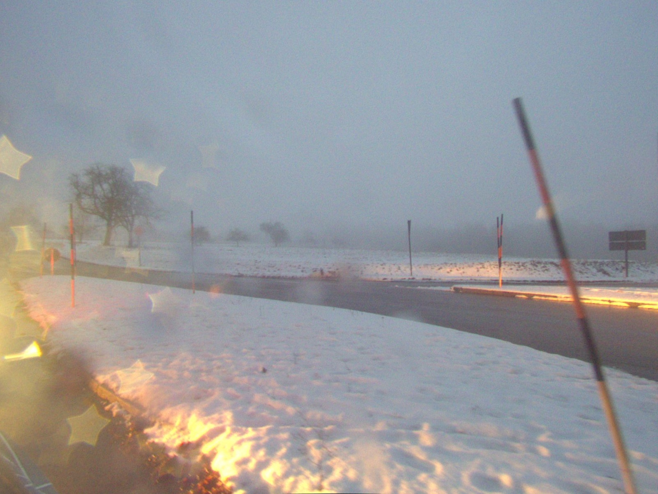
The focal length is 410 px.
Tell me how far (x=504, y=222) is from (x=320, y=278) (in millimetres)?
9647

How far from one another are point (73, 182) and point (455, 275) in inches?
1741

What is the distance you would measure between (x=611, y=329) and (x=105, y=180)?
166ft

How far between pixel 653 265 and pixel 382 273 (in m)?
32.8

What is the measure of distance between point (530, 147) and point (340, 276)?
17.7 m

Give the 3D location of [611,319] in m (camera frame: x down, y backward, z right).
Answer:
(1.42, -8.13, 5.66)

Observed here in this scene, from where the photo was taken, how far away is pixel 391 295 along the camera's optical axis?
12.3 metres

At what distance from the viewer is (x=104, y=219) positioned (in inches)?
1642

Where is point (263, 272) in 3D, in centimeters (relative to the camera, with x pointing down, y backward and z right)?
(151, -2494, -393)

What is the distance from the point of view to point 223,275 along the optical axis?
2256cm

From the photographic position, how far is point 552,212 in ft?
7.55

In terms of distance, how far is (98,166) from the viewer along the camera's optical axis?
161 ft

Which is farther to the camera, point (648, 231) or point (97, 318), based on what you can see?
point (648, 231)

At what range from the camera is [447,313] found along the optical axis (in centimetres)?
900

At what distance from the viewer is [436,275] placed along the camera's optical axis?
73.4 feet

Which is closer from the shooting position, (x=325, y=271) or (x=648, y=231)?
(x=325, y=271)

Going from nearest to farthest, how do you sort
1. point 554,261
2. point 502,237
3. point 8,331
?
point 8,331 < point 502,237 < point 554,261

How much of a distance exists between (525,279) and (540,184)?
22.1 m

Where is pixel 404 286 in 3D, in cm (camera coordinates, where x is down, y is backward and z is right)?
(152, -1614, 300)

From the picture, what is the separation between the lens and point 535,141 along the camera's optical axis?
236 cm

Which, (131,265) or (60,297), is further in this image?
(131,265)

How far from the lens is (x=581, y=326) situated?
25.0 feet

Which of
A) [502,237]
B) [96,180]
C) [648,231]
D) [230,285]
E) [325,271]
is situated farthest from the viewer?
[96,180]
